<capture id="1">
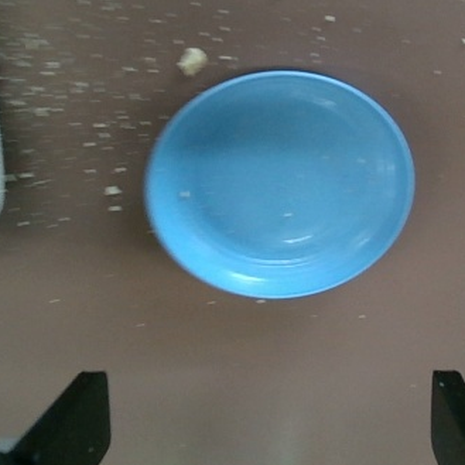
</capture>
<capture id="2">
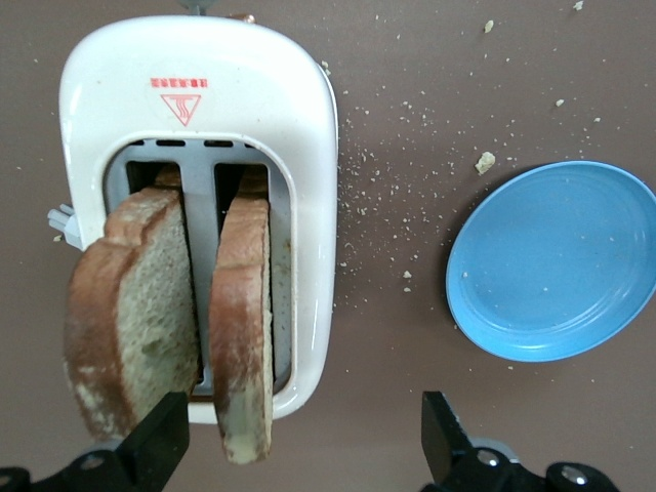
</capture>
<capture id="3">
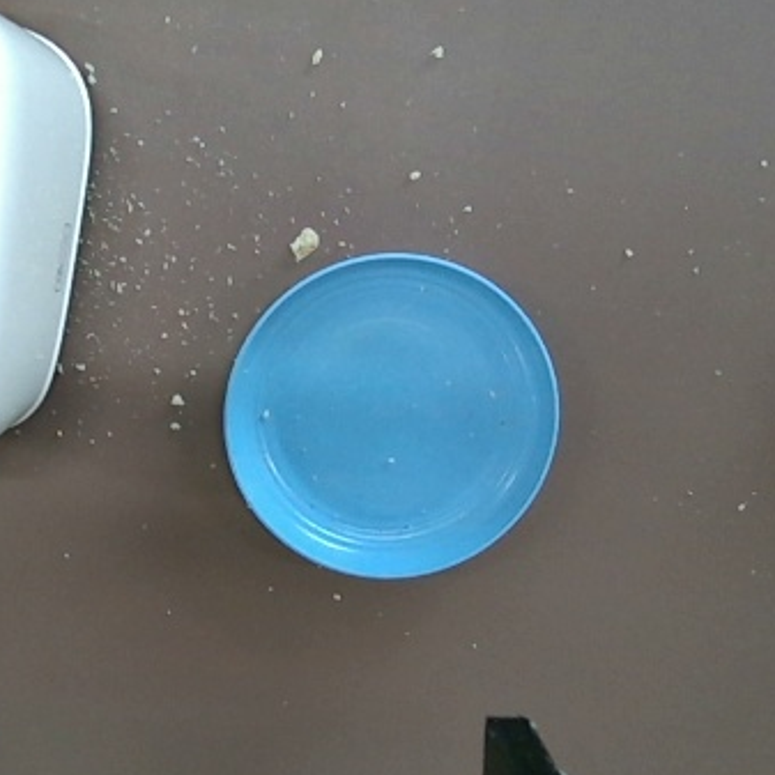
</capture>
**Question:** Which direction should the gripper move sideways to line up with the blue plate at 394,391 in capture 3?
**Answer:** right

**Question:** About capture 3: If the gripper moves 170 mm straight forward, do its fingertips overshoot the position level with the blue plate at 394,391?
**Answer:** no

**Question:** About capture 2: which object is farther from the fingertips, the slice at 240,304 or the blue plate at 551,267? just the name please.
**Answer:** the blue plate

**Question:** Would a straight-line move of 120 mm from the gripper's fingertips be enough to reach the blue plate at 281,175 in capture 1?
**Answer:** no

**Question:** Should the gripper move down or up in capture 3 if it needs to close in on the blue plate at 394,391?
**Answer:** up

